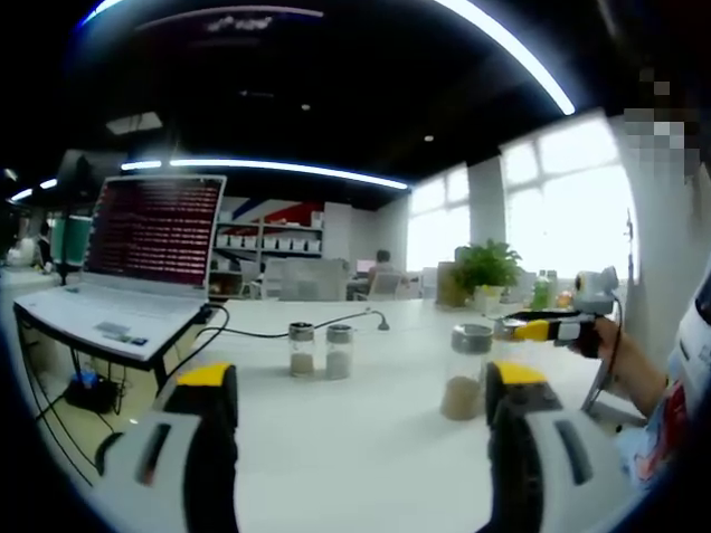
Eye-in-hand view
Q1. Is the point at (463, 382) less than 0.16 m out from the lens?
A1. no

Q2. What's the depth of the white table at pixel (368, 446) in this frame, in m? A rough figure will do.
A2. Estimated at 0.20 m.

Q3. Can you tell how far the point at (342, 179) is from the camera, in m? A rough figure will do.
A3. 4.80 m.

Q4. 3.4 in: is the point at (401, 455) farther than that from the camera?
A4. yes

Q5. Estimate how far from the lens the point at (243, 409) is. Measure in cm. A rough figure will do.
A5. About 24 cm from the camera.

